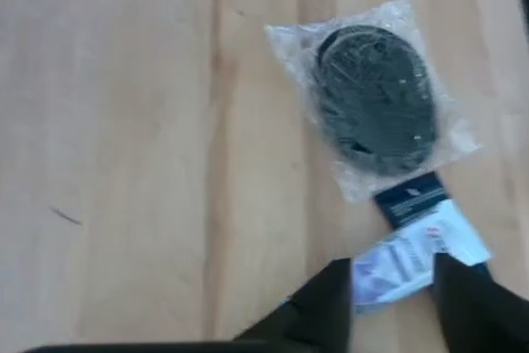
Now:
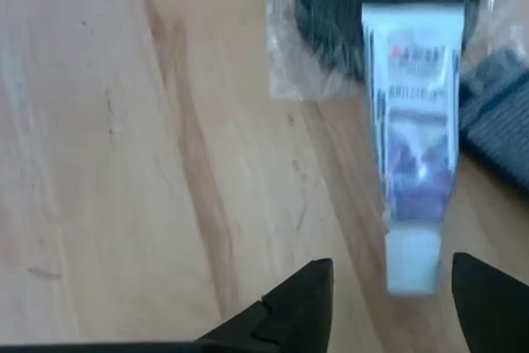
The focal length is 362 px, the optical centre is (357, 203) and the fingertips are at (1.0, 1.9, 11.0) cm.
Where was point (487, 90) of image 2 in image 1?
[420, 196]
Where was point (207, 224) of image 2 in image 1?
[213, 222]
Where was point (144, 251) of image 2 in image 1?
[156, 225]
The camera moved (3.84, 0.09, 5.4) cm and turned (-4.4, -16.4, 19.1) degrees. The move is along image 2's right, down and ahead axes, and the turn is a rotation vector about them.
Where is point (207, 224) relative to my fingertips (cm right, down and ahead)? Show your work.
Match in image 1: (213, 222)
Lens distortion: small
Without the rotation = (213, 222) rotated by (4.4, 16.4, -19.1) degrees = (331, 221)
Disparity in x = 331 - 207 = 124 px
Pixels from centre = 331 - 357 = -26 px
Depth = (focal length · move right - pixels from centre · move ahead) / disparity = (362 · 3.84 - (-26) · 5.4) / 124 = (1390.08 - (-140.4)) / 124 = 1530.48 / 124 = 12.3 cm
Right of the camera = (x - centre x) · depth / focal length = (207 - 357) · 12.3 / 362 = -5.1 cm
Down from the camera = (y - centre y) · depth / focal length = (224 - 203) · 12.3 / 362 = 0.7 cm
From the fingertips = (right, down, depth) - fingertips = (-5.1, 0.7, 12.3) - (1.0, 1.9, 11.0) = (-6.1, -1.2, 1.3) cm
Between the fingers? no
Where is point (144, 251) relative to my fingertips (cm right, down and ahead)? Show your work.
Match in image 1: (156, 225)
Lens distortion: small
Without the rotation = (156, 225) rotated by (4.4, 16.4, -19.1) degrees = (286, 238)
Disparity in x = 286 - 144 = 142 px
Pixels from centre = 286 - 357 = -71 px
Depth = (focal length · move right - pixels from centre · move ahead) / disparity = (362 · 3.84 - (-71) · 5.4) / 142 = (1390.08 - (-383.4)) / 142 = 1773.48 / 142 = 12.5 cm
Right of the camera = (x - centre x) · depth / focal length = (144 - 357) · 12.5 / 362 = -7.4 cm
Down from the camera = (y - centre y) · depth / focal length = (251 - 203) · 12.5 / 362 = 1.7 cm
From the fingertips = (right, down, depth) - fingertips = (-7.4, 1.7, 12.5) - (1.0, 1.9, 11.0) = (-8.4, -0.2, 1.5) cm
Between the fingers? no
